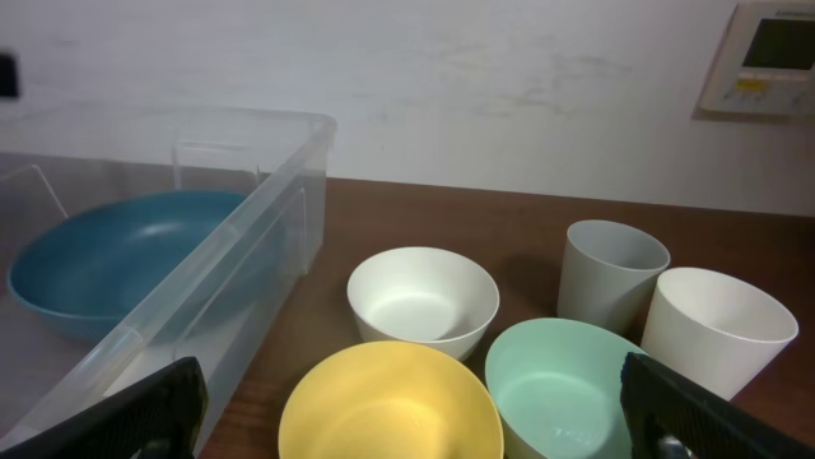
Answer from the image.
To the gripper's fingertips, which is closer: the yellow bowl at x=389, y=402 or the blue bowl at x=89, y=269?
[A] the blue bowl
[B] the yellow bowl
B
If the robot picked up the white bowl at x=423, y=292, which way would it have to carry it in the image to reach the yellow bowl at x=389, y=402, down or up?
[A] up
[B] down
B
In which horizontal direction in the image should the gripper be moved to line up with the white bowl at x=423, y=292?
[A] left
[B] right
B
